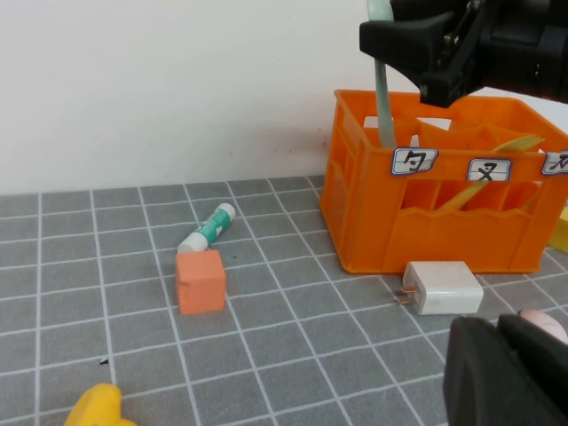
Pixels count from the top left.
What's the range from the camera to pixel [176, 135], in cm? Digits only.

60.6

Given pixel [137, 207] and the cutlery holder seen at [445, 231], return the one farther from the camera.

pixel [137, 207]

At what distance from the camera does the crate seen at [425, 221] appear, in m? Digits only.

0.483

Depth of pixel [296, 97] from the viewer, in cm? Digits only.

62.1

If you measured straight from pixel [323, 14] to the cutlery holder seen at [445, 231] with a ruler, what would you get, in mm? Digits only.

267

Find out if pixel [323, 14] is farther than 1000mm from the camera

nope

